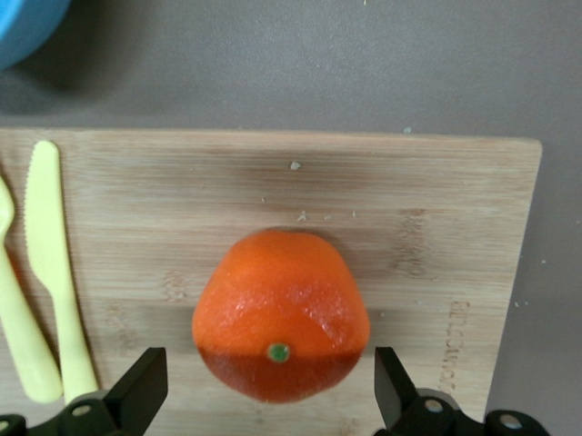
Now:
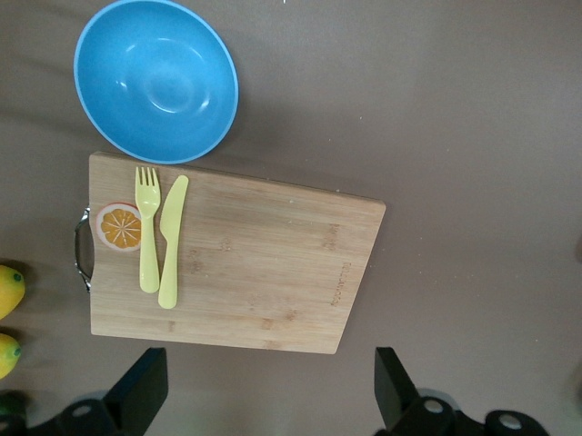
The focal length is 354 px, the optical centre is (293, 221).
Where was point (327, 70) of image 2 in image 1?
out of view
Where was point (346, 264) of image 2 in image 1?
[456, 306]
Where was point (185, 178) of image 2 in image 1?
[52, 147]
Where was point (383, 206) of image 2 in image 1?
[534, 145]
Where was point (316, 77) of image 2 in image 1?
out of view
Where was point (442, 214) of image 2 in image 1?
out of view
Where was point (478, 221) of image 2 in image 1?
out of view
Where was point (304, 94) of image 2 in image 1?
out of view
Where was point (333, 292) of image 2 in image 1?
[436, 374]
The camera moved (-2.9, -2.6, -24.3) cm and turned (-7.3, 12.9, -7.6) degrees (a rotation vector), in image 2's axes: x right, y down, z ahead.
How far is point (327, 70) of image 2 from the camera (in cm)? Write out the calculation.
In image 1: out of view, so can't triangulate
Depth ≈ 36.3 cm
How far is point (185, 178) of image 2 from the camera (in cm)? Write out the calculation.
In image 1: (52, 147)
Lens distortion: small
Corrected for the turn = (52, 147) rotated by (7.3, -12.9, 7.6) degrees = (-85, 30)
Parallax in x = -85 - 185 = -270 px
Pixels from centre = -85 - 293 = -378 px
Depth = (focal length × move right - pixels from centre × move ahead) / parallax = (354 × (-2.9) - (-378) × (-24.3)) / (-270) = (-1026.6 - 9185.4) / (-270) = -10212 / (-270) = 37.8 cm
